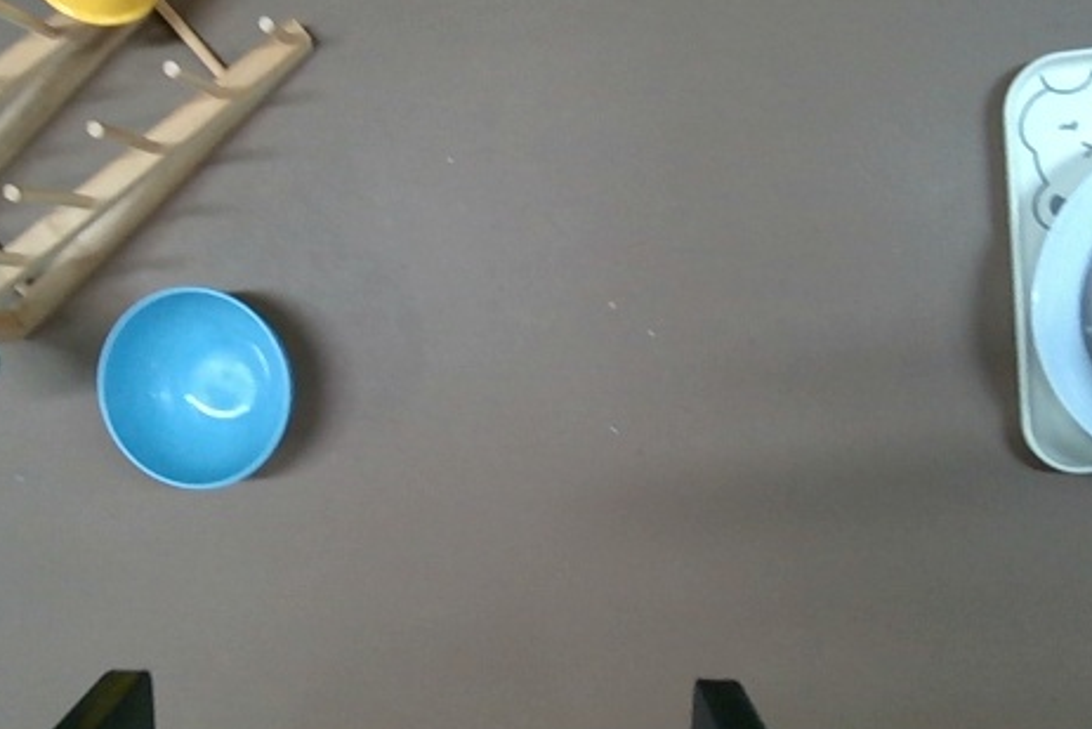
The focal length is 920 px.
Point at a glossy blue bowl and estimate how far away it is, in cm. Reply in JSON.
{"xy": [196, 383], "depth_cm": 64.7}
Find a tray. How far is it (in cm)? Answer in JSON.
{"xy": [1076, 102], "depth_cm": 57.9}
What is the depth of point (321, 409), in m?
0.656
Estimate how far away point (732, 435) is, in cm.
62.3
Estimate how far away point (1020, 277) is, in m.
0.592
